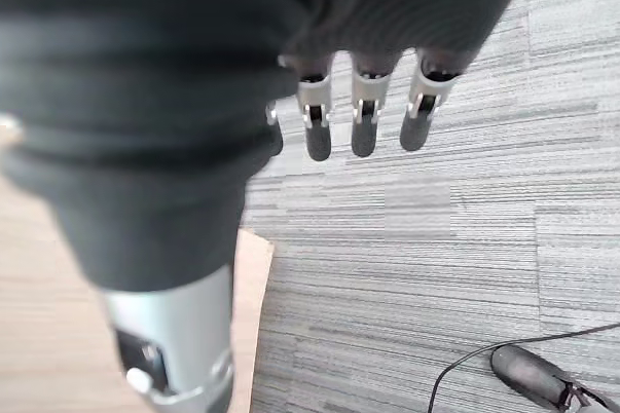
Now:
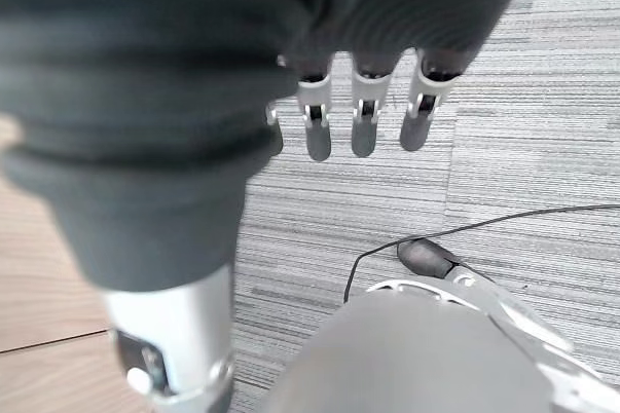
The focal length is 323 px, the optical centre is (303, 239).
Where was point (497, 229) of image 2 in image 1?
[608, 339]
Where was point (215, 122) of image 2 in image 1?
on the gripper
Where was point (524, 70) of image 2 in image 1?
[603, 167]
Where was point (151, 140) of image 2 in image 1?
on the gripper
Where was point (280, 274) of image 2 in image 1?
[354, 387]
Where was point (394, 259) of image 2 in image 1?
[487, 373]
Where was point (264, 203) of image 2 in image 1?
[334, 306]
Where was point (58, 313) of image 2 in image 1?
out of view
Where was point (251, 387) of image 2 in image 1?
out of view
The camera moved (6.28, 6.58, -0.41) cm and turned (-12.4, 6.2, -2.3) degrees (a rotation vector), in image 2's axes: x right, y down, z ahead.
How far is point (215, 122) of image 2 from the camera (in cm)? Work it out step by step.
In image 1: it moves with the camera, so can't triangulate
Depth by eye: about 5.2 cm
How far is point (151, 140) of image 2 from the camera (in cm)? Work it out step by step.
In image 1: it moves with the camera, so can't triangulate
Depth by eye: about 4.9 cm
